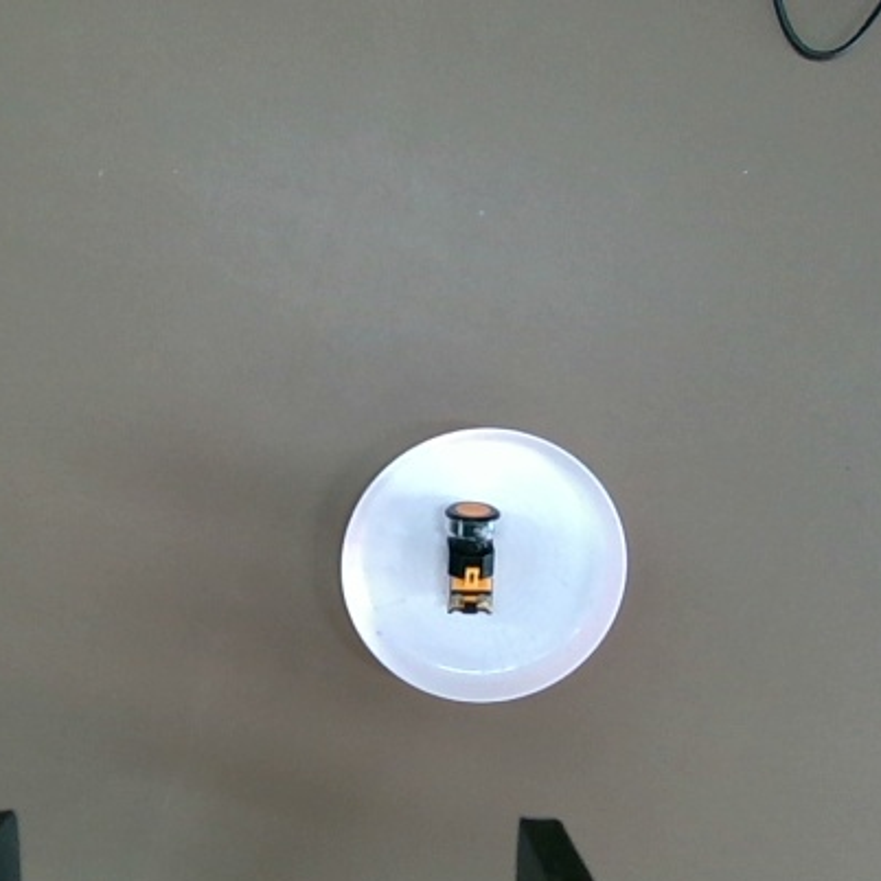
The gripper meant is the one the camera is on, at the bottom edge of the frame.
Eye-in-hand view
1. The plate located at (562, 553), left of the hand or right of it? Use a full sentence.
To reach the plate located at (562, 553), the hand has to go right.
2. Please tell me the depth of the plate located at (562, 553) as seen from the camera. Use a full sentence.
Measured from the camera, the plate located at (562, 553) is 56.3 centimetres away.
